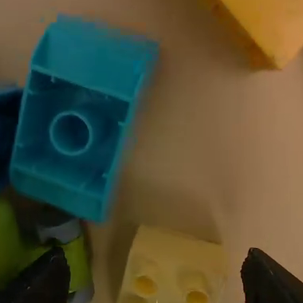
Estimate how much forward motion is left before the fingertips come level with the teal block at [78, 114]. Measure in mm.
15 mm
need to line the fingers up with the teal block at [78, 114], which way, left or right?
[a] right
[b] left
b
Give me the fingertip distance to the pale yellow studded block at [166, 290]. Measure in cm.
1.2 cm
